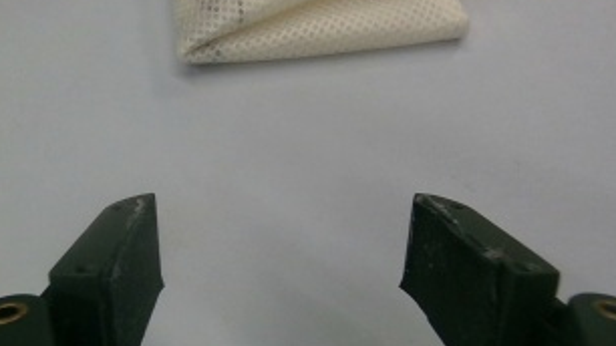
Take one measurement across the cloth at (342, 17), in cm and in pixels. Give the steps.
Real span ≈ 14.7 cm
Edges: (174, 17), (468, 17)
Span in pixels = 468 - 174 = 294 px
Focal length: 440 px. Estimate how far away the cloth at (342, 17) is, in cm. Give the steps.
Distance = focal length × real span / span in pixels = 440 × 14.7 / 294 = 22.0 cm
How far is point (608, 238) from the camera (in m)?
0.15
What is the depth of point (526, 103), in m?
0.19
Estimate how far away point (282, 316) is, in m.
0.15
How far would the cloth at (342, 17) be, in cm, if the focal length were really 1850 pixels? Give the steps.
Distance = focal length × real span / span in pixels = 1850 × 14.7 / 294 = 92.5 cm
